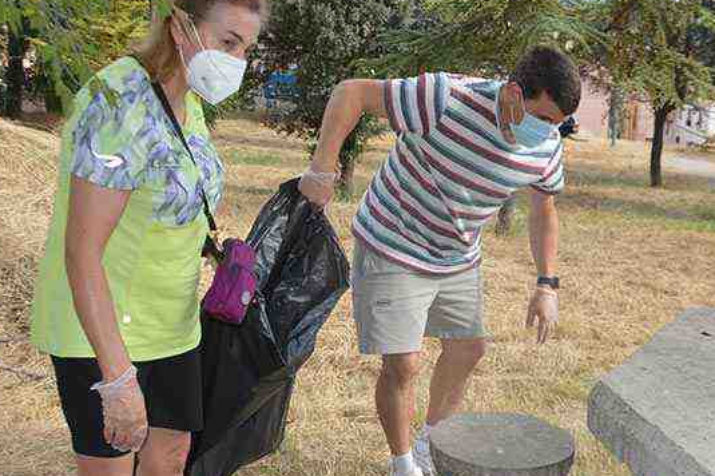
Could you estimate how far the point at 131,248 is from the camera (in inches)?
85.3

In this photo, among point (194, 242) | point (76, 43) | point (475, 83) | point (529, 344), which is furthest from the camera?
point (529, 344)

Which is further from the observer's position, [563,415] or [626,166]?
[626,166]

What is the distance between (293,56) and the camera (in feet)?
45.4

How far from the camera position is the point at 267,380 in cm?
262

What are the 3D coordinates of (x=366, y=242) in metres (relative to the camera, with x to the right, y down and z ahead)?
(0.04, 0.02, 3.33)

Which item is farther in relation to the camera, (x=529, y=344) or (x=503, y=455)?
(x=529, y=344)

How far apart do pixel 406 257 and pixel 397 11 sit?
36.5ft

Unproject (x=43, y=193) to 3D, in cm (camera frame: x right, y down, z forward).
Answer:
(-219, -30, 641)

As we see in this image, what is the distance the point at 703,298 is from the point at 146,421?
23.8 ft

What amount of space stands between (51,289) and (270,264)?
31.8 inches

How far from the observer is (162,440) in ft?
7.72

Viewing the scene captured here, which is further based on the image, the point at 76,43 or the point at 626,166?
the point at 626,166

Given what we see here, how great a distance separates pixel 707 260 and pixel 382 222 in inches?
326

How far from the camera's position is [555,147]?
3.22 metres

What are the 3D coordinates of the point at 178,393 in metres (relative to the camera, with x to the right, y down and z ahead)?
(-0.47, 0.41, 2.33)

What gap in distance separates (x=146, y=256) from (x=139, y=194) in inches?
6.2

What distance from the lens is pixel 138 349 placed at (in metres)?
2.22

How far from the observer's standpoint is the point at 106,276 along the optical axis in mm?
2087

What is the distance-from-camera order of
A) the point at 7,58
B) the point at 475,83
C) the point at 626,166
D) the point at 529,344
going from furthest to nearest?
the point at 626,166, the point at 7,58, the point at 529,344, the point at 475,83

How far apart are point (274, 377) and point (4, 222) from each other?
3859 mm

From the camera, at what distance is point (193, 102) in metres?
2.37

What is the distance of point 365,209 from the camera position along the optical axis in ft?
11.2
